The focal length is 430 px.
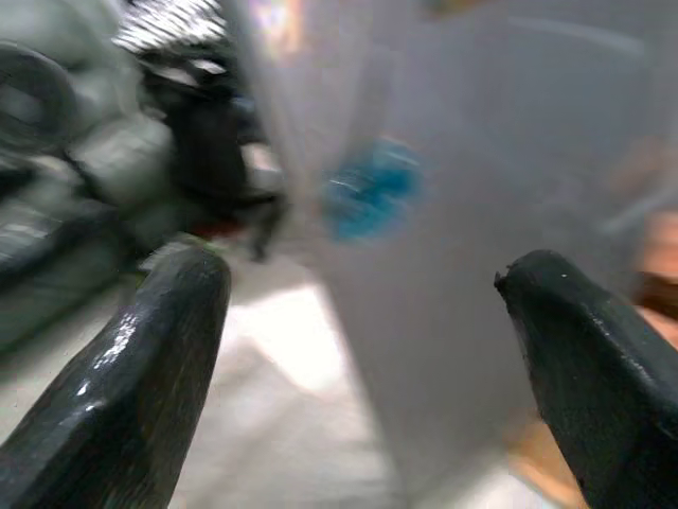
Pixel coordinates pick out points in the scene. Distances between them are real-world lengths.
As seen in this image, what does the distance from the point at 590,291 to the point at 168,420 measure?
7.5 centimetres

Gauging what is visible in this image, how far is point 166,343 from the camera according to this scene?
2.62 inches

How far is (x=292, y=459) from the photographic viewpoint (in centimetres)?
90.3

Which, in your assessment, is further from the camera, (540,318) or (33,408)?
(540,318)

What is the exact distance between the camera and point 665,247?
2.647ft

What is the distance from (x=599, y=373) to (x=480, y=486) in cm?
89.1

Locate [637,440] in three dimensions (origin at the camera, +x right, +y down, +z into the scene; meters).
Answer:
(0.043, 0.027, 0.061)

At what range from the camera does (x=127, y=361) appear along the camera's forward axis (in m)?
0.060

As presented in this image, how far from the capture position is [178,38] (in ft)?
3.557

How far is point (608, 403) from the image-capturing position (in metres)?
0.066

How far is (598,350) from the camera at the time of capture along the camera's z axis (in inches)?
2.65

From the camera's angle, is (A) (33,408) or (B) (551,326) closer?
(A) (33,408)

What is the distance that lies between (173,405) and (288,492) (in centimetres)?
91.2

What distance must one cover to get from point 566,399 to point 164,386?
0.069 metres

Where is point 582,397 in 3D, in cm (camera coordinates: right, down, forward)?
(4.2, 2.5, 7.3)

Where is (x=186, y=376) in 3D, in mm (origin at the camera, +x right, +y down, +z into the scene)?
(-26, 22, 74)

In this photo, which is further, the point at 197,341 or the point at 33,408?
the point at 197,341

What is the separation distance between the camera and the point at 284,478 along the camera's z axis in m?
0.877

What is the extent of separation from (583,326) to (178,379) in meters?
0.067

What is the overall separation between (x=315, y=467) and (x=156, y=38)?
107.4cm

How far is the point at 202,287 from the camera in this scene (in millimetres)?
82
